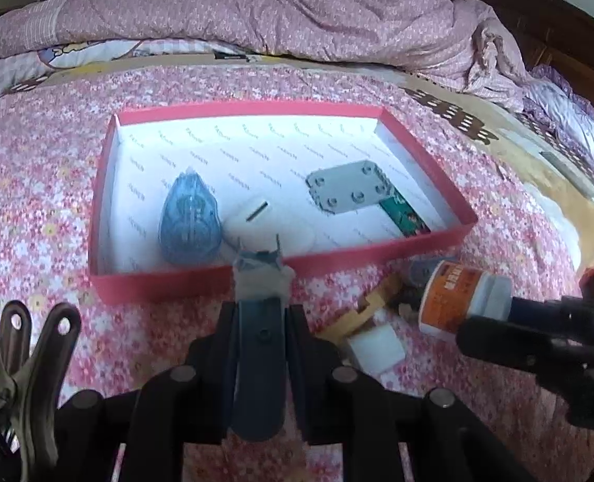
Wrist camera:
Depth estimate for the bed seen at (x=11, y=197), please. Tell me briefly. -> I'd estimate 192 millimetres.
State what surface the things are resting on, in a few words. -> a bed with floral bedding
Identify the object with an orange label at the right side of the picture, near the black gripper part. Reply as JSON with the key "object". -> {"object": "bottle"}
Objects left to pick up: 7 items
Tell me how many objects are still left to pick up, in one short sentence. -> There are 7 items left to pick up.
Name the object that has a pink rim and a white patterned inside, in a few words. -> a shallow box or tray
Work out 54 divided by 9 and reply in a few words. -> It is six.
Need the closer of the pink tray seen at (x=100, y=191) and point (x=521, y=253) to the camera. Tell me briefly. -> Going with the pink tray seen at (x=100, y=191).
